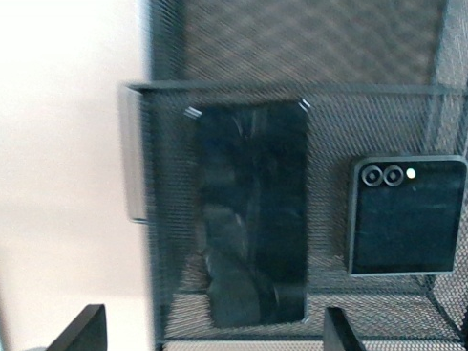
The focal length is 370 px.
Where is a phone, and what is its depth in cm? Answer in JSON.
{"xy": [407, 198], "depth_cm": 23.1}
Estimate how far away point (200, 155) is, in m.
0.240
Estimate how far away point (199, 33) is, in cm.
32.7
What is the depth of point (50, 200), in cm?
37.3
